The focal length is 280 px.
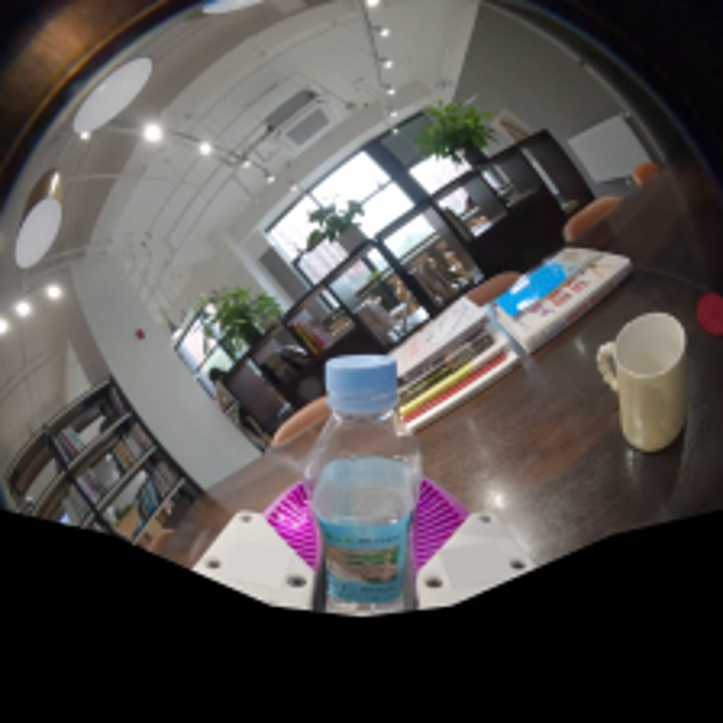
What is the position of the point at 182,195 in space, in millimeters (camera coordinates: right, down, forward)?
(-2809, -2576, 3113)

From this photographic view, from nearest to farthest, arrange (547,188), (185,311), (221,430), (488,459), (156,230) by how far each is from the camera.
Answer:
(488,459)
(547,188)
(221,430)
(156,230)
(185,311)

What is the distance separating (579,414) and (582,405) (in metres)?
0.015

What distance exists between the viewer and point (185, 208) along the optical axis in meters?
3.479

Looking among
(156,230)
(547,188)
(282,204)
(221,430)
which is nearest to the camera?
(547,188)

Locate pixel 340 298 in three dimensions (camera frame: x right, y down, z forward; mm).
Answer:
(-128, -361, 1618)

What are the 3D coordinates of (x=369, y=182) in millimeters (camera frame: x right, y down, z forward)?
(149, -3796, 5155)

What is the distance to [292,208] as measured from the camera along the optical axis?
5486mm

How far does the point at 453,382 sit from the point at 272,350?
178.1cm

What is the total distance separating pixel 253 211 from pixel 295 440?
5759 millimetres

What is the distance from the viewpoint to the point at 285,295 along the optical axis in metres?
6.001

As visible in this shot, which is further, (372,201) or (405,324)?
(372,201)

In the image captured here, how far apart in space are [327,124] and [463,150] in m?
2.526

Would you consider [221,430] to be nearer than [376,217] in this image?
Yes

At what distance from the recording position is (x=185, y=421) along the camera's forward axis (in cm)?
246.4

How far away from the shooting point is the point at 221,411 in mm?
2918

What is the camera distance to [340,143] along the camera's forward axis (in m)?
4.375

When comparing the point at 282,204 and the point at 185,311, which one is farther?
the point at 185,311

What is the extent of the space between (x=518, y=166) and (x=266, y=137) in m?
2.691

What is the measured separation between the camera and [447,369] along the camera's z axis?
486mm

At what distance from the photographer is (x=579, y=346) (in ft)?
1.046

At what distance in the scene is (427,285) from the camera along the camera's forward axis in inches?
61.94

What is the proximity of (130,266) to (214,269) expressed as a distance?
2.199m
